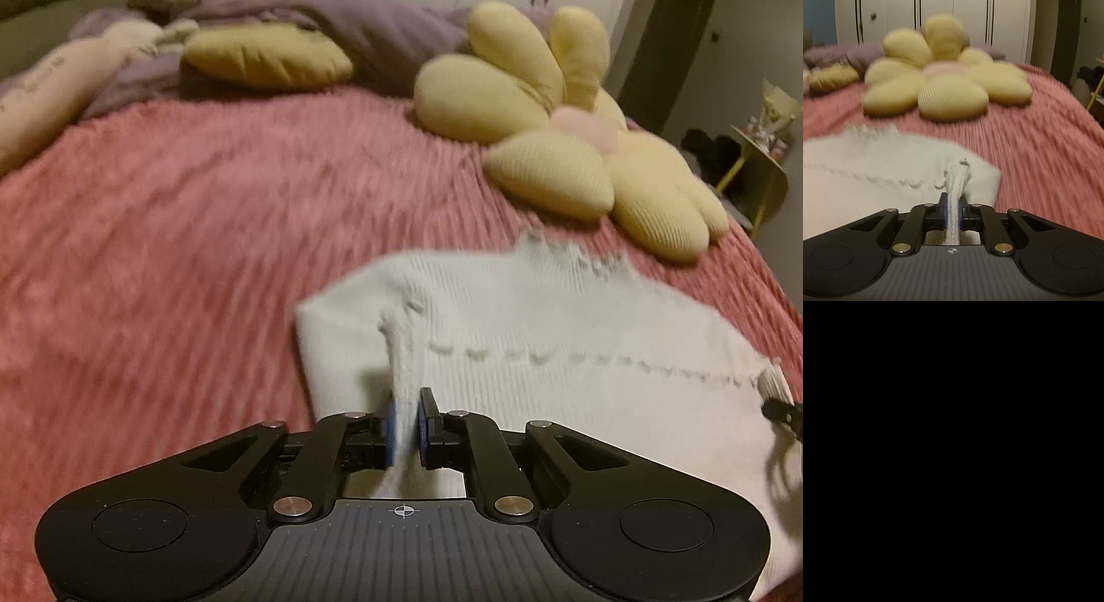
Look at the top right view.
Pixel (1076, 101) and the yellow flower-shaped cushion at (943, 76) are 47.3 cm apart.
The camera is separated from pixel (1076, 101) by 48.4 cm.
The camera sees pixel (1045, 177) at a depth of 22.0 cm.
